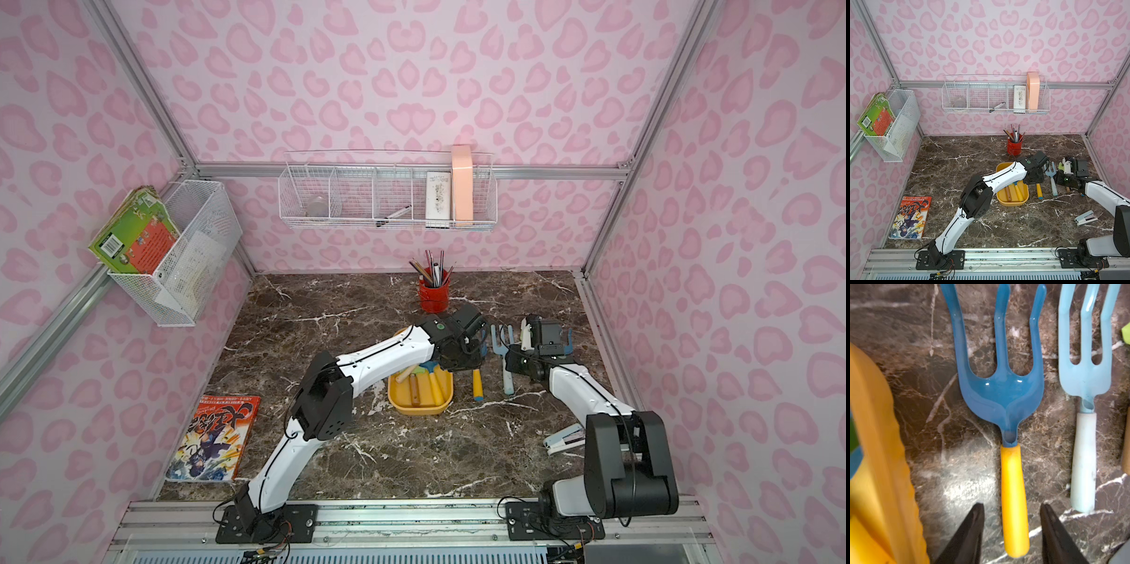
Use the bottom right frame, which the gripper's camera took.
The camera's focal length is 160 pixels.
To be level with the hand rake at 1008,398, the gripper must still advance 62 millimetres.
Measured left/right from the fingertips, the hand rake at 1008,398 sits 3 millimetres left.
